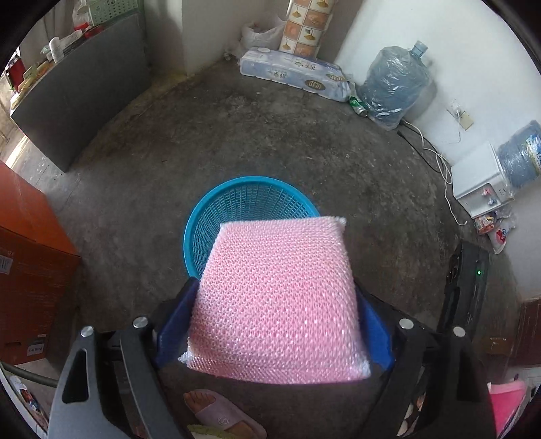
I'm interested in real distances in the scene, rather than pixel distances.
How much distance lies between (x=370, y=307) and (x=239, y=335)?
6.1cm

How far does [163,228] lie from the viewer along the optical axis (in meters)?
0.527

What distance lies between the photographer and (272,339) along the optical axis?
0.081 m

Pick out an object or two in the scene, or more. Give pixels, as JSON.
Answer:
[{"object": "pink bubble-wrap pack", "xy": [277, 304]}, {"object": "orange carton", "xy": [30, 257]}, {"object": "dark cabinet", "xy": [85, 95]}, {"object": "water bottle", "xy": [396, 84]}, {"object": "slipper", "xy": [220, 415]}, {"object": "blue mesh basket", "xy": [237, 189]}]

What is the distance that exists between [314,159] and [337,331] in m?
0.673

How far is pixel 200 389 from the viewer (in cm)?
41.5

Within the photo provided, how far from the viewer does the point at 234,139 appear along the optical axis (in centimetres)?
64.5

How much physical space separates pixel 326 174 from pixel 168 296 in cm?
61.7

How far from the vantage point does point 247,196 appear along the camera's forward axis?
1.367 ft

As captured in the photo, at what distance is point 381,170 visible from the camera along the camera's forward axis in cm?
72.8

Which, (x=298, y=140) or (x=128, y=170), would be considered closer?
(x=128, y=170)

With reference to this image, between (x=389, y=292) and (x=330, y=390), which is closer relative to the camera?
(x=330, y=390)

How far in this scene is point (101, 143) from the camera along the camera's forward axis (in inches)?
21.75

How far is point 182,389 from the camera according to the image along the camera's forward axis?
407 mm

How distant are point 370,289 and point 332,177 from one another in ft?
1.288

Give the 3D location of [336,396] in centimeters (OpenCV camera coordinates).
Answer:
(20.8, 53.6, 46.8)

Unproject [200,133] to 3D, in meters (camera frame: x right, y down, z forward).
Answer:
(-0.238, -0.319, 0.630)

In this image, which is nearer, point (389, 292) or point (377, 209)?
point (389, 292)
